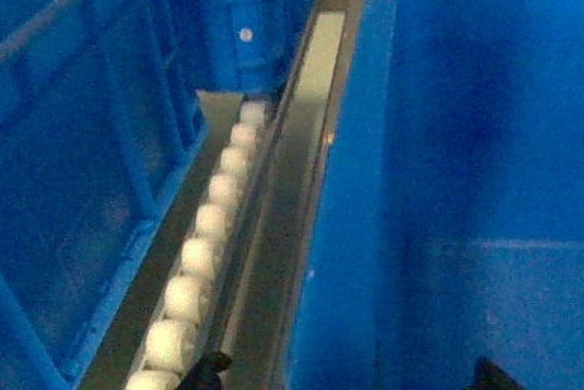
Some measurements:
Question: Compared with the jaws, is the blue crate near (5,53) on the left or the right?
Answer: For the blue crate near (5,53), it's left.

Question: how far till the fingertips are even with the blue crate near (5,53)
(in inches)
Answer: 7.6 in more.

